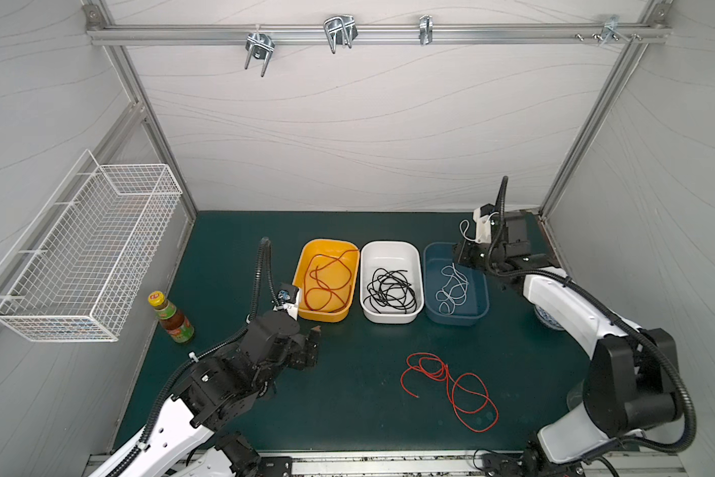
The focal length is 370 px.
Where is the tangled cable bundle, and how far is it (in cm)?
(467, 395), 85.8 cm
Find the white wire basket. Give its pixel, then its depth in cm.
(79, 270), 69.3 cm
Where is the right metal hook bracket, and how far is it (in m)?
(611, 28), 0.782 m
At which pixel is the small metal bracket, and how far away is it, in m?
(426, 32), 0.801 m
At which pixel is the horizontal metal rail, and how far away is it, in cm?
(96, 34), 78.6 cm
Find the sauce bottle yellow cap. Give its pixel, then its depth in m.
(173, 321), 0.853 m
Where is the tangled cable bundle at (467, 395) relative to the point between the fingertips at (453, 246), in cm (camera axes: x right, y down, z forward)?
1.7, 34.4, -5.7
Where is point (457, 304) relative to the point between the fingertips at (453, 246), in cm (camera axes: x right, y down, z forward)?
3.5, 15.7, 9.0
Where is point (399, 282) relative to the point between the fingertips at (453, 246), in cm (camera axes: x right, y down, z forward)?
-11.6, 10.4, 14.2
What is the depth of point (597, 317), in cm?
51.2
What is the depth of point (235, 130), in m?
1.025
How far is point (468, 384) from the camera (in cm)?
86.9
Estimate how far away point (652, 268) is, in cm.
82.0
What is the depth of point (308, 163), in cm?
111.3
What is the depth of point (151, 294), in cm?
80.6
